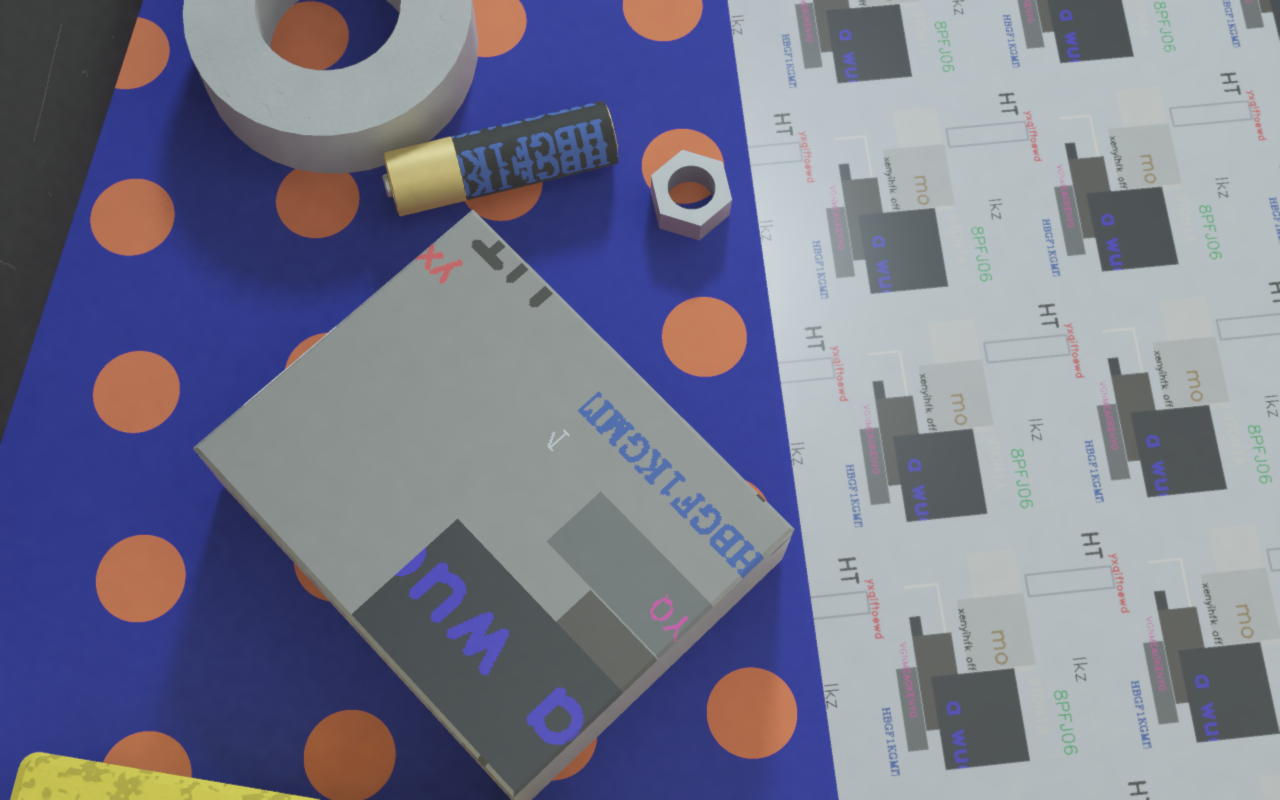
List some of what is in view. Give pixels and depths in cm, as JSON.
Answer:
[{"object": "battery", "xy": [500, 158], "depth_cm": 38.3}]

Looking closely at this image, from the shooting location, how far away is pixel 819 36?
125.4 cm

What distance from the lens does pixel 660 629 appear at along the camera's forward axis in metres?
0.34

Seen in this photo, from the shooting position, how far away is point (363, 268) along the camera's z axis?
0.39 meters

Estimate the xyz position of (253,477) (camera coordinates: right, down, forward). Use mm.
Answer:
(-75, 15, 345)

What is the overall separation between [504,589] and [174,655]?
7.5 centimetres

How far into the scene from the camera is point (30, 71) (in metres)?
0.35

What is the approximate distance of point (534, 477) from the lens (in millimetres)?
346

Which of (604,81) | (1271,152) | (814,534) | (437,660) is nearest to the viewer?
(437,660)

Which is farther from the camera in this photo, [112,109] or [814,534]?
[814,534]

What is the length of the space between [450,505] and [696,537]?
48 mm

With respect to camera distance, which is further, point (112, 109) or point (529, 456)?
point (112, 109)

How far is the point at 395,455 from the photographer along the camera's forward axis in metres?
0.35

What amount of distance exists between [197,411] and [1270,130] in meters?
1.03

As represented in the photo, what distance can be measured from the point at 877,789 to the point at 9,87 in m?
0.85

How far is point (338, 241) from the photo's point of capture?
391 millimetres

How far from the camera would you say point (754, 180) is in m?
1.22

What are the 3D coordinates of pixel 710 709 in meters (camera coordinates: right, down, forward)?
(0.014, 0.063, 0.361)
